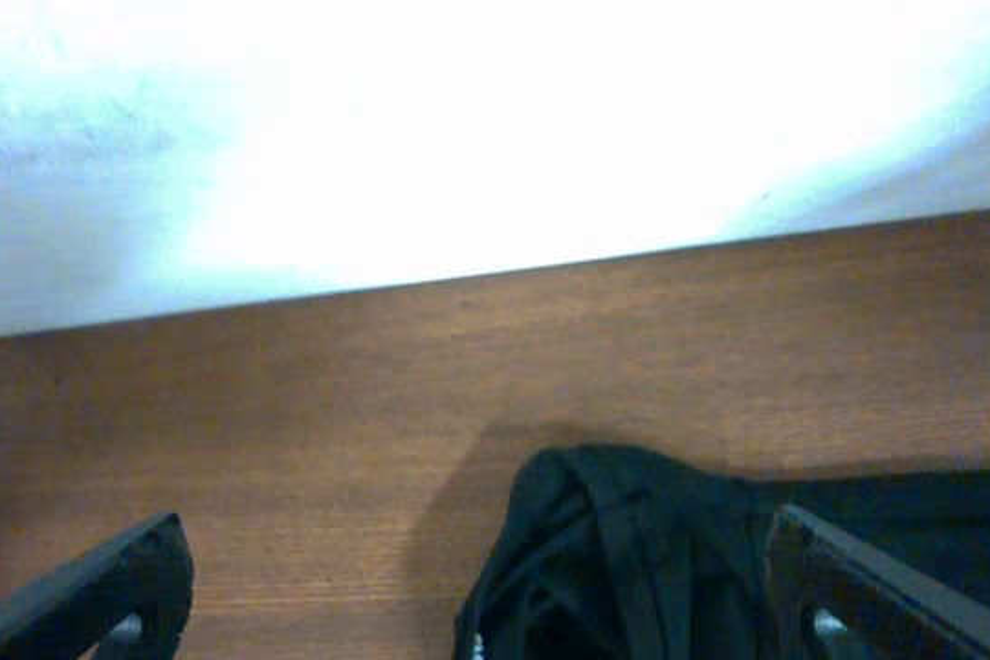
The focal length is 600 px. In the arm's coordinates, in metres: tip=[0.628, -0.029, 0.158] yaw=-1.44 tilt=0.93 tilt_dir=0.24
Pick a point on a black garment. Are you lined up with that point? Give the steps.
Black garment: at (624, 578)
Where the gripper would land, going straight down: (535, 592)
Gap right in the image: about 0.035 m
Gap up in the image: about 0.005 m
Image right, in the arm's axes = (cos(yaw), sin(yaw)) = (cos(-1.44), sin(-1.44)) = (0.130, -0.991)
Image up, in the arm's axes = (-sin(yaw), cos(yaw)) = (0.991, 0.130)
Move = gap right * image right + gap up * image up = 0.035 * (0.130, -0.991) + 0.005 * (0.991, 0.130) = (0.010, -0.034) m
Target = tip + move = (0.628, -0.029) + (0.010, -0.034) = (0.638, -0.063) m
Length of the move = sqrt(0.010^2 + (-0.034)^2) = 0.035 m
Lined up (within 0.02 m)? 0.035 >= 0.02, so no
